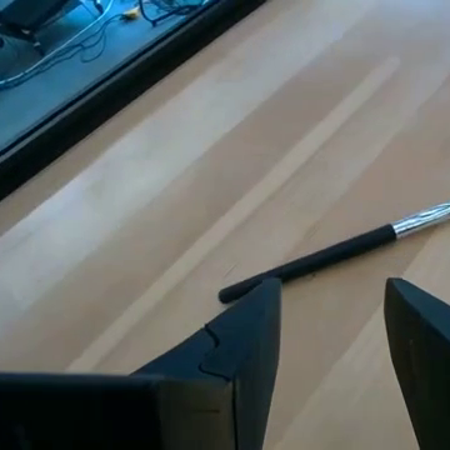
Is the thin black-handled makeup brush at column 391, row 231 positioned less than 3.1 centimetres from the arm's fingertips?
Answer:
no
